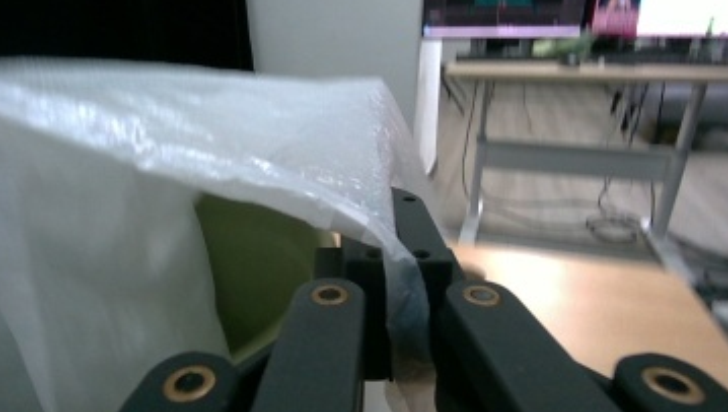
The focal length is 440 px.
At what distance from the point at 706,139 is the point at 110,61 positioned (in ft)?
12.440

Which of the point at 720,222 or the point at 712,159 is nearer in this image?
the point at 720,222

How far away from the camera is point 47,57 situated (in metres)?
1.197

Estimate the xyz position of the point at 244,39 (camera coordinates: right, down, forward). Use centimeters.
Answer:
(-51.5, -71.6, 185.6)

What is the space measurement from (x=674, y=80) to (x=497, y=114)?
8.949 feet

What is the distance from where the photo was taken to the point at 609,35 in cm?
166.2

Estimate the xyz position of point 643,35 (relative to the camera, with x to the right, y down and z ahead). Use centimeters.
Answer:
(100.1, -61.1, 161.6)

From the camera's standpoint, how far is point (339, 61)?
6.113 feet

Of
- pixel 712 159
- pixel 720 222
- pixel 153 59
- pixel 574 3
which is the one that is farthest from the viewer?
pixel 712 159

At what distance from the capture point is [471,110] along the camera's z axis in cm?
398.4

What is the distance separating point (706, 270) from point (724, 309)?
253 mm

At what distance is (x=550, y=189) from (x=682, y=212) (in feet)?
1.912

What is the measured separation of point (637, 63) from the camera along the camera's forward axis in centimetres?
149.1

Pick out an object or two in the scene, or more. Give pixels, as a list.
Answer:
- film (114, 159)

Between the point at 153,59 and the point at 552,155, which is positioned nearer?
the point at 153,59

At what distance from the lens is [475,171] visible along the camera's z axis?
1.978 meters

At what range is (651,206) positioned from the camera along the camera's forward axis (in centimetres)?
218.5

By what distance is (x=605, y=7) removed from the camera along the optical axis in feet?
5.379
